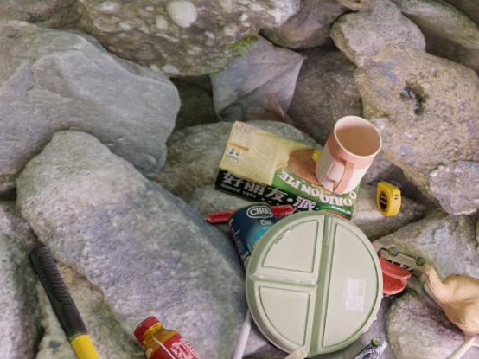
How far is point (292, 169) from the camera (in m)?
1.329
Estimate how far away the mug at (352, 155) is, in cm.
129.9
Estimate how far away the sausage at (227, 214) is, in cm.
131.4
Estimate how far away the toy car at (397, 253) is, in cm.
135.8
